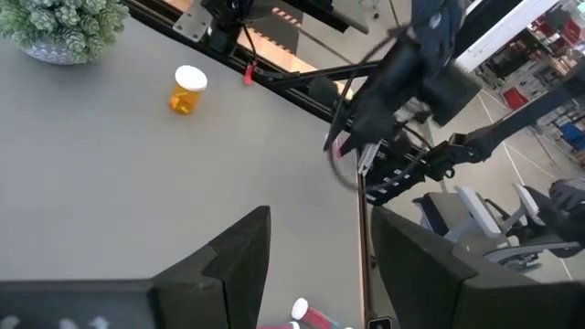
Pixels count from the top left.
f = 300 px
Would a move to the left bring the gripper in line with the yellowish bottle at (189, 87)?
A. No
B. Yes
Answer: B
